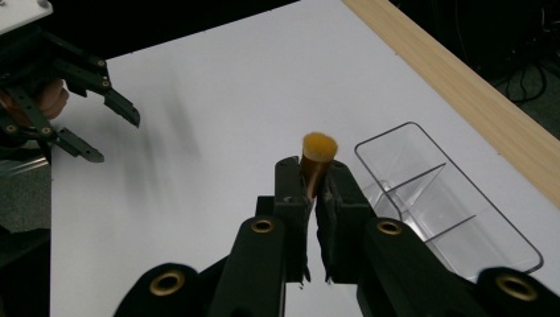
Input: between the spot at pixel <139, 144> and the spot at pixel <488, 239> which is further from camera
Options: the spot at pixel <488, 239> | the spot at pixel <139, 144>
Output: the spot at pixel <139, 144>
Input: Which has the larger distance to the camera, the spot at pixel <176, 197> or the spot at pixel <87, 83>?
Options: the spot at pixel <87, 83> | the spot at pixel <176, 197>
Output: the spot at pixel <176, 197>
Input: is the camera less than 54cm away from the spot at pixel <218, 116>
Options: No | Yes
Output: Yes
Input: i need the depth for the spot at pixel <460, 119>
Options: 72cm | 36cm
Output: 36cm
Input: What's the distance from my viewpoint to the spot at pixel <518, 93>?
Options: 262cm | 134cm
Output: 134cm
